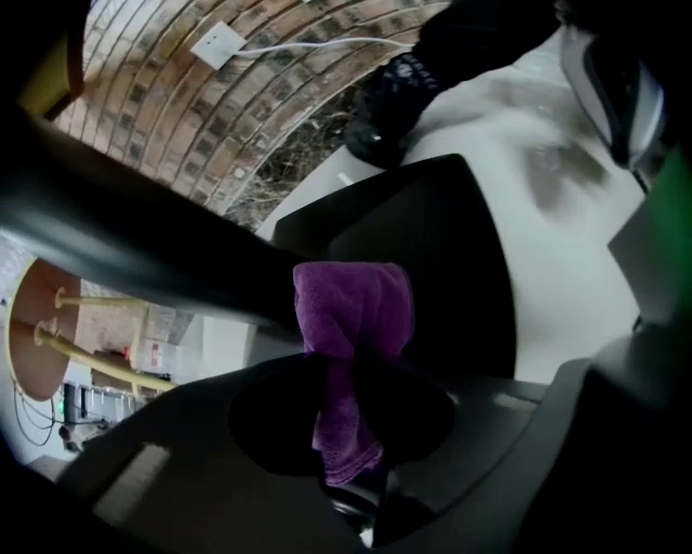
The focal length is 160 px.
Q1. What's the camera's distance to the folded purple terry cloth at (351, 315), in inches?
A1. 4.1 inches

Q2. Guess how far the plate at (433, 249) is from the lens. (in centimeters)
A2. 14.6 centimeters

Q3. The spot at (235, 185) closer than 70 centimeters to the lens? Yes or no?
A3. yes

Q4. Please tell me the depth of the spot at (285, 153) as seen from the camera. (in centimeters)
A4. 35.8 centimeters

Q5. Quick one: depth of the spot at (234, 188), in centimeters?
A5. 39.0 centimeters

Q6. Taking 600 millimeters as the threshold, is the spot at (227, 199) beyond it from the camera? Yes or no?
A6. no

